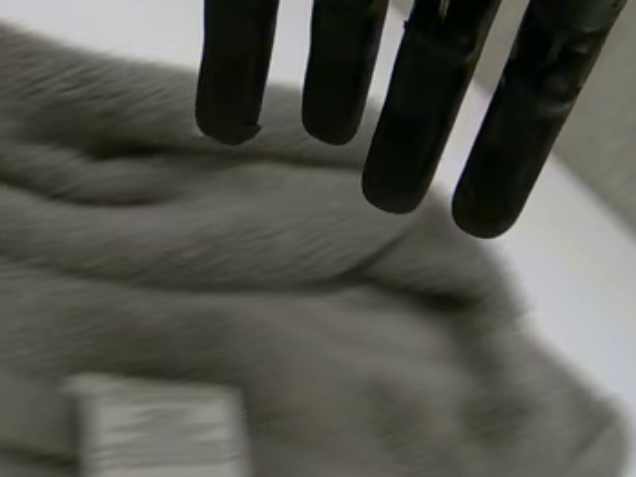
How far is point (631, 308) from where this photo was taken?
1.875ft

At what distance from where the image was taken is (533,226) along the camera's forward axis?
58.4cm

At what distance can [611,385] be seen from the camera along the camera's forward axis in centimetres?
45.9

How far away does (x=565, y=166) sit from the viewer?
2.373ft

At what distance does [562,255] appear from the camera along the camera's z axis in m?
0.572

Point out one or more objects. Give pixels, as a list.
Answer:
- small white sewn label (159, 436)

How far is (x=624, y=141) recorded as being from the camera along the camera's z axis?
69.3cm

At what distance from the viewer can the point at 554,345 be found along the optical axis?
0.463 metres

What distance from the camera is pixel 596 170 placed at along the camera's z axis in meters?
0.710
